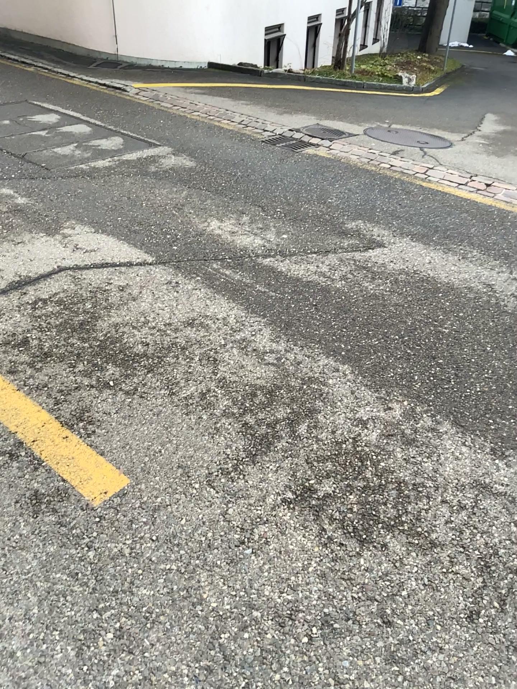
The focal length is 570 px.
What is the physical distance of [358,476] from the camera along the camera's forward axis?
6.97 feet

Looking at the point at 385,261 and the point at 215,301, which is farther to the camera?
the point at 385,261

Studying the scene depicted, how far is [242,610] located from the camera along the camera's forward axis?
166 cm

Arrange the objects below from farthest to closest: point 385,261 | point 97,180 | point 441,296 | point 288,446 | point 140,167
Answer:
point 140,167, point 97,180, point 385,261, point 441,296, point 288,446

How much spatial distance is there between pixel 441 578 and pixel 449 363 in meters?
1.22

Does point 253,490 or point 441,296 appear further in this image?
point 441,296

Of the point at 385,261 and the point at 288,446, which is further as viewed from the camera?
the point at 385,261

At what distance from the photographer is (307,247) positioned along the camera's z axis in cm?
379

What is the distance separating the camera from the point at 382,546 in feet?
6.14

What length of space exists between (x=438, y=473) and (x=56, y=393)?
1.57 m

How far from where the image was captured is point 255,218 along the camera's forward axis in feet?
13.6

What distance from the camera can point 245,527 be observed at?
1.90 meters

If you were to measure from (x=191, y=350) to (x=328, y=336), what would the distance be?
700mm

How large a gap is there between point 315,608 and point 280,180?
388cm

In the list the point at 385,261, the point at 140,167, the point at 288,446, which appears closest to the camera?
the point at 288,446

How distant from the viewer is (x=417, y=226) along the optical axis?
4.23m

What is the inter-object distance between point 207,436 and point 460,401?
3.72 ft

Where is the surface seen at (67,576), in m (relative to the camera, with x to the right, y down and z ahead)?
(-0.57, 0.71, 1.70)

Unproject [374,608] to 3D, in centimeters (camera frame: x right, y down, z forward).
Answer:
(34, 80, 168)

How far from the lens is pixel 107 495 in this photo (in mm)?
1966

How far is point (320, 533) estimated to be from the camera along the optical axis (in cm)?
190

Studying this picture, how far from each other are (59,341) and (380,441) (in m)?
1.54

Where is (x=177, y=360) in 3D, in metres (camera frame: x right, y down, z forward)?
(-0.37, 0.11, 2.64)
